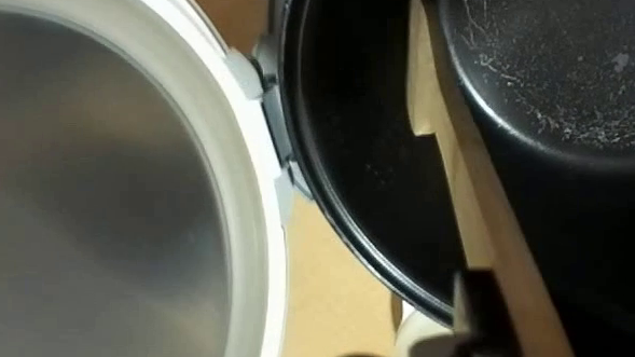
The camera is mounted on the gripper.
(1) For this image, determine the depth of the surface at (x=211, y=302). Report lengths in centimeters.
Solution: Approximately 34.9 centimeters.
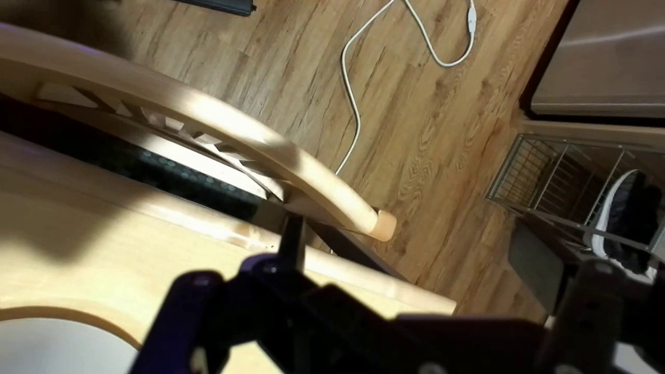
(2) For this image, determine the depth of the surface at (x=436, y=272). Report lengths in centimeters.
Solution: Approximately 160.4 centimeters.
